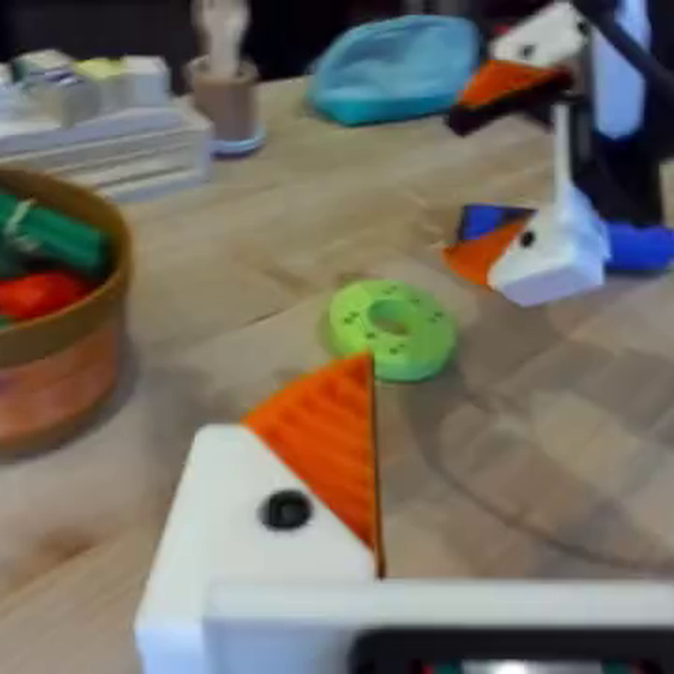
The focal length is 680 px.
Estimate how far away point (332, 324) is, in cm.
45.7
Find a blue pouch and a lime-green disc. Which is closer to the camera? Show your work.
Blue pouch: pixel (397, 66), depth ≈ 73.2 cm
Lime-green disc: pixel (388, 321), depth ≈ 48.6 cm
Compare the depths: 48.6 < 73.2
Answer: lime-green disc
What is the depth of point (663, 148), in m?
0.347
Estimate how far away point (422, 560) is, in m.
0.357
